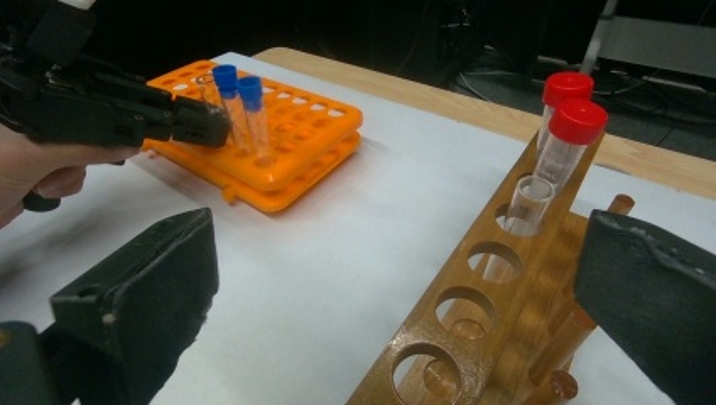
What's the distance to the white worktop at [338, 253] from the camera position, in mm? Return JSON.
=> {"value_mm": 274}
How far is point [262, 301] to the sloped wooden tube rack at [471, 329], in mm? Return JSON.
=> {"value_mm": 135}
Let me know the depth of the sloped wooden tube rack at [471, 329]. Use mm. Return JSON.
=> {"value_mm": 210}
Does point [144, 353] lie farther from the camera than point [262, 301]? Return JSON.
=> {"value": false}
